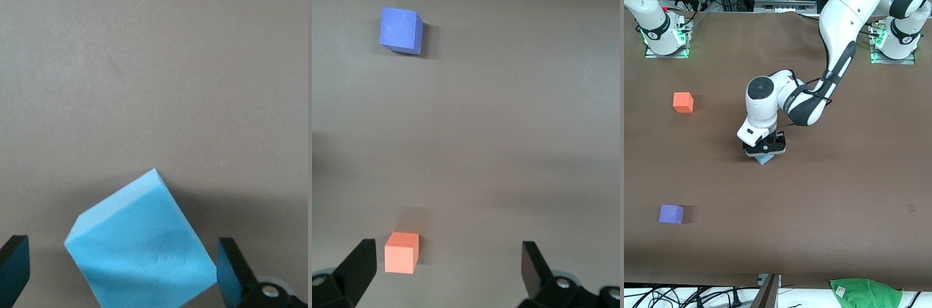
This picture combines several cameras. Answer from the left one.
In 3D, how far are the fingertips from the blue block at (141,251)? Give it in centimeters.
1.2 centimeters.
